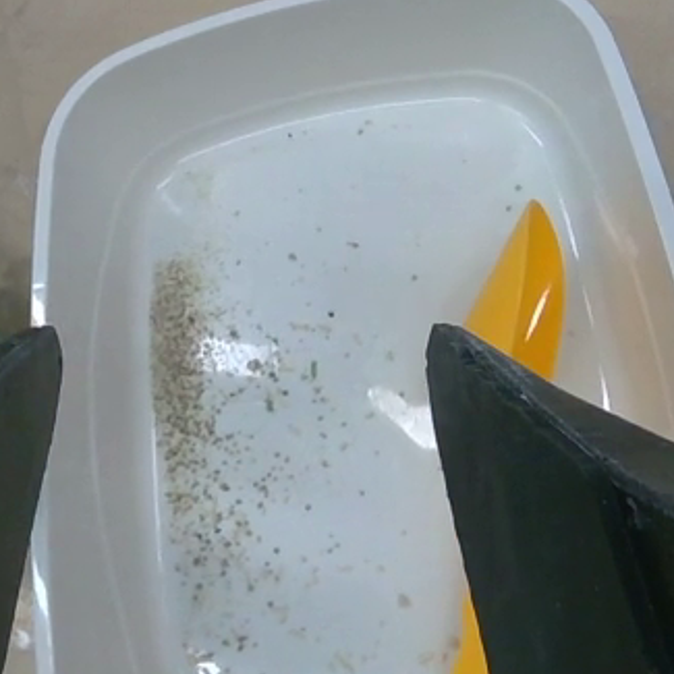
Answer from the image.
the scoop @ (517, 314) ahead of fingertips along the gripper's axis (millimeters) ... 114
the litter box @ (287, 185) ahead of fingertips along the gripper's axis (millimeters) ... 232
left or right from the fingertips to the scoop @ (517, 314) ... right
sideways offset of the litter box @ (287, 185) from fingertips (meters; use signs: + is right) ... 0.023
